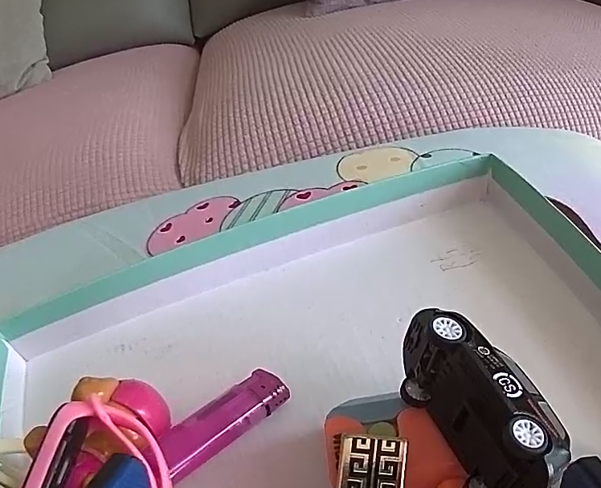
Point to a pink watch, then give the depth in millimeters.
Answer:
(75, 469), 144 millimeters

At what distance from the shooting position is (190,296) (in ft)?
0.834

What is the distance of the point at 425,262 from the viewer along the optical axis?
244mm

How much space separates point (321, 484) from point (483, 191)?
182 millimetres

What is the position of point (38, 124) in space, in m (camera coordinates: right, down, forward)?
(-0.325, -0.156, 0.541)

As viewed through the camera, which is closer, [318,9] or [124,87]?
[124,87]

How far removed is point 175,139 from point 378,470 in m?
0.450

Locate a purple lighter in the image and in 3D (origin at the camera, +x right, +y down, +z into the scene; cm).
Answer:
(226, 412), at (-2.9, 6.3, 17.8)

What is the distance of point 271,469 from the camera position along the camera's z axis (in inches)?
6.92

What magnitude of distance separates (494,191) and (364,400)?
0.151 metres

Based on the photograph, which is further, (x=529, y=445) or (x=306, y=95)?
(x=306, y=95)

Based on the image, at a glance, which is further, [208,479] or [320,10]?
[320,10]

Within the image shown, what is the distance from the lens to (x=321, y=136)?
41.8cm

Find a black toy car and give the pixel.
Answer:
[482,408]

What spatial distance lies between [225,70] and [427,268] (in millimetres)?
441

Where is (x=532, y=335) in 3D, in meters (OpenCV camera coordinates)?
(0.103, 0.039, 0.199)

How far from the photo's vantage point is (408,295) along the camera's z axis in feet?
0.753

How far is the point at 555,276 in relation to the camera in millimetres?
222

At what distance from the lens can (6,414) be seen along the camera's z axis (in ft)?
0.676

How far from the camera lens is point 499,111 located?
417 mm
